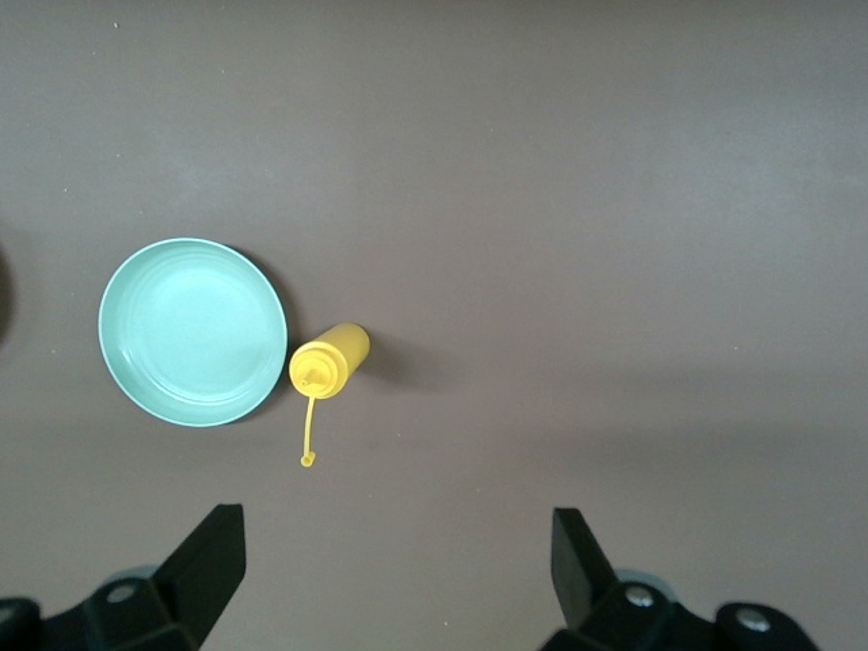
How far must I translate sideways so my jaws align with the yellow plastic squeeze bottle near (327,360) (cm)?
Left 7.3 cm.
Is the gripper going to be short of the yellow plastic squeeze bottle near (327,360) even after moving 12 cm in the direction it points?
Yes.
